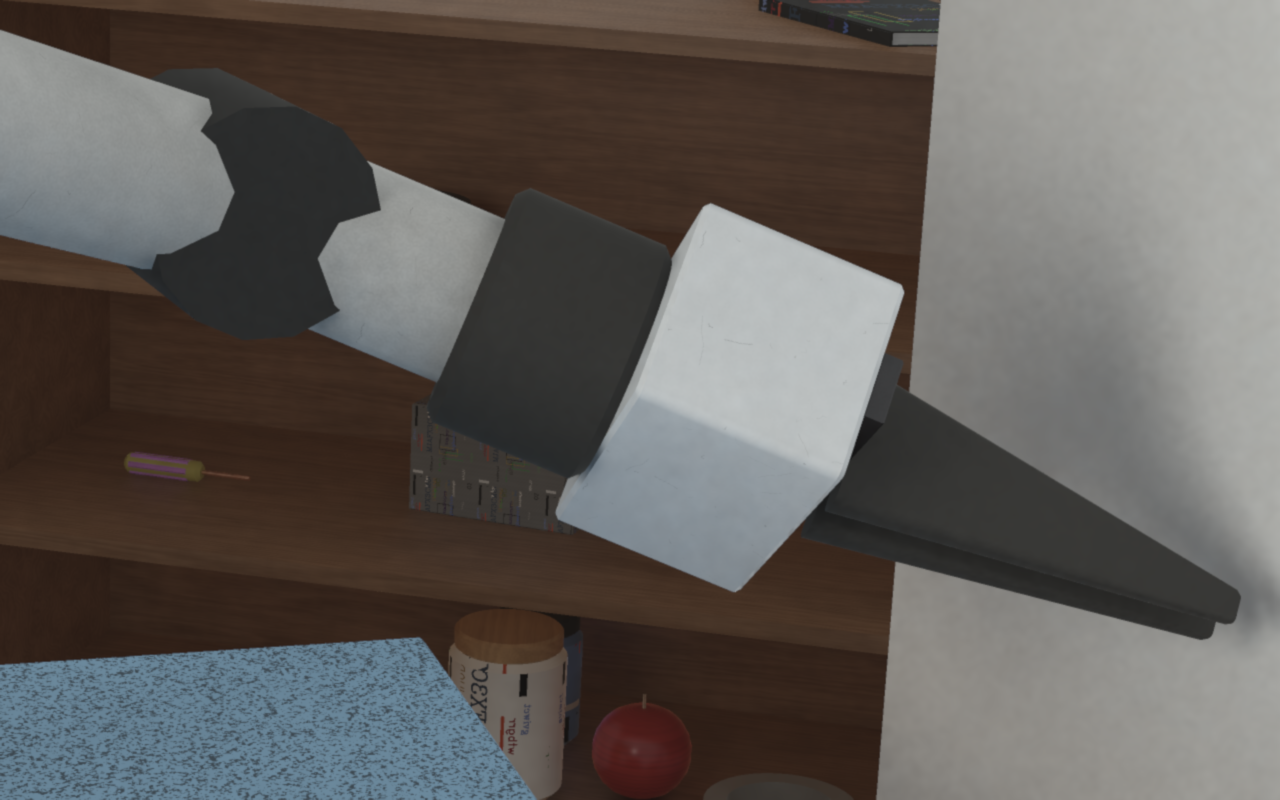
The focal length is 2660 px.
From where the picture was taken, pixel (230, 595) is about 215 centimetres away.
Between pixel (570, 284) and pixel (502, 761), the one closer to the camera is pixel (570, 284).
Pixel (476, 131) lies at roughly 201 centimetres from the camera.
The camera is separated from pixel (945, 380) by 95 centimetres.
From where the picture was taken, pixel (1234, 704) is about 78 centimetres away.
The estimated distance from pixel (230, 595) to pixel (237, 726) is 132 centimetres.
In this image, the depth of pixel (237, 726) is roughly 85 centimetres.
